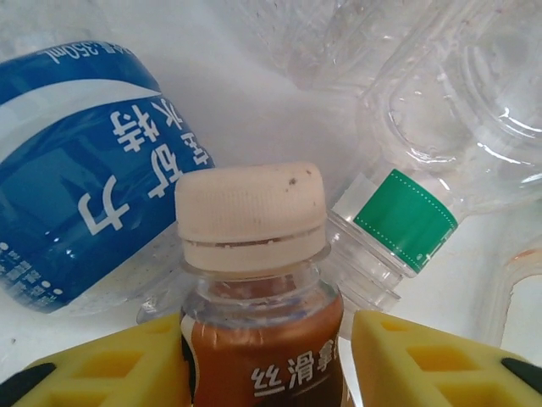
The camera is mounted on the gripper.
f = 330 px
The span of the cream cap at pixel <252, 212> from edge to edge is 2 cm.
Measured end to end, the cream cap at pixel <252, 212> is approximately 3 cm.
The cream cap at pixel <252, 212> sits 6 cm from the camera.
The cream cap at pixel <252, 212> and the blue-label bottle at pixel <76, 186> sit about 4 cm from each other.
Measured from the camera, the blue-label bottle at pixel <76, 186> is 7 cm away.
